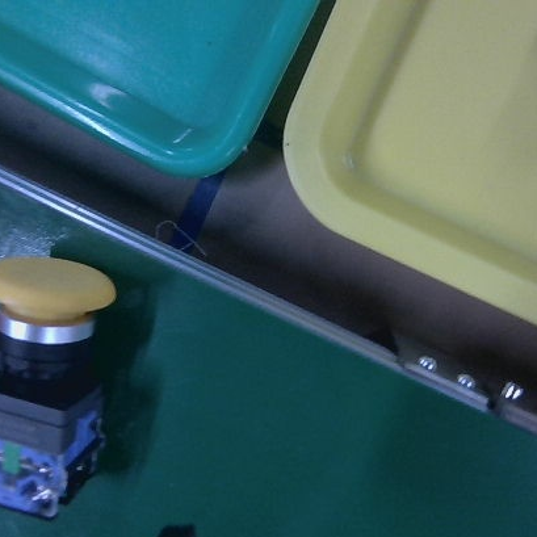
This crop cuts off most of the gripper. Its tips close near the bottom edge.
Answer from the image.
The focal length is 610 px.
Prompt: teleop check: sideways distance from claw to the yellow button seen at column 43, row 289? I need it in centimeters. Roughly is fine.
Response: 10 cm to the left.

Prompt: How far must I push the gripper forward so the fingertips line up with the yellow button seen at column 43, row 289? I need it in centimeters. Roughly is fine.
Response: 3 cm.

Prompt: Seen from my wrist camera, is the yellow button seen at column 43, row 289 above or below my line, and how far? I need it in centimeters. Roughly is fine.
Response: 6 cm up.

